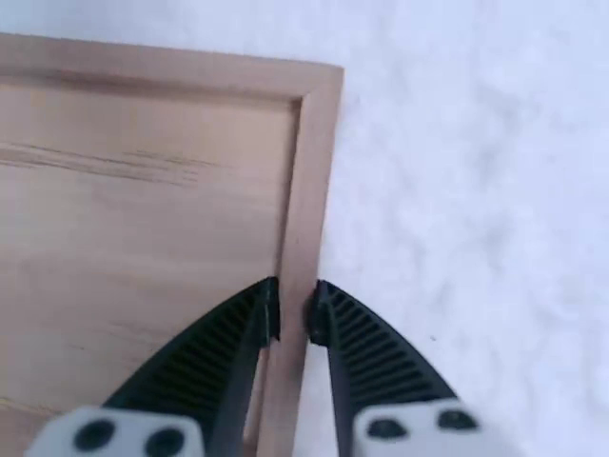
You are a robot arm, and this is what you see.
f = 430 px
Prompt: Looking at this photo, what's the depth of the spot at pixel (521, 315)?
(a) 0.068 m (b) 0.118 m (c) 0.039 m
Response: (b) 0.118 m

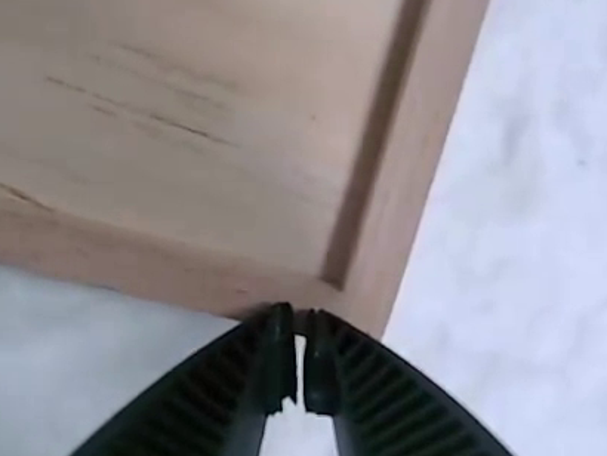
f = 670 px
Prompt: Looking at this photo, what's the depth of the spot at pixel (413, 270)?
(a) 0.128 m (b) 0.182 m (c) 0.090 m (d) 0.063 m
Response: (a) 0.128 m

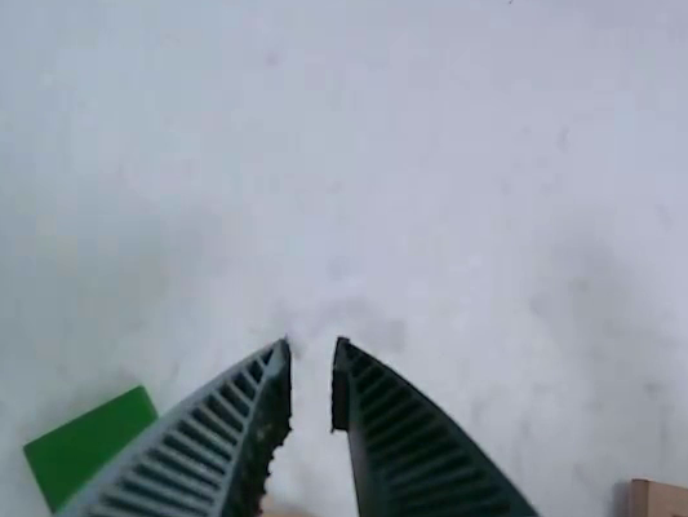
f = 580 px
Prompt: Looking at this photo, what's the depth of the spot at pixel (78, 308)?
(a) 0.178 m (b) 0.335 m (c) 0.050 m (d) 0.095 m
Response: (a) 0.178 m

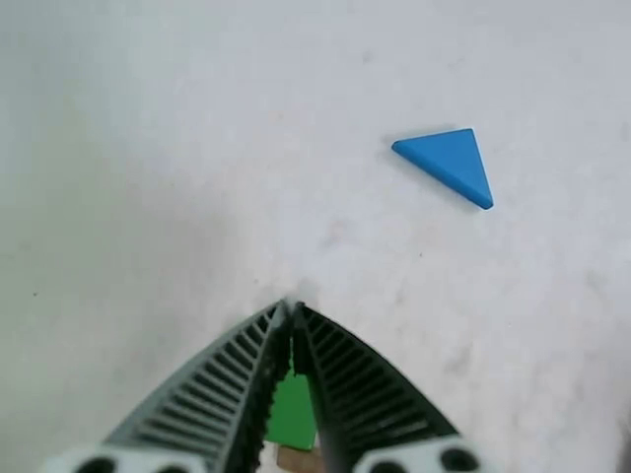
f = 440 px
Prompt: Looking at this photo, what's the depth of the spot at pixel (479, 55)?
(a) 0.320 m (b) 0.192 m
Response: (b) 0.192 m

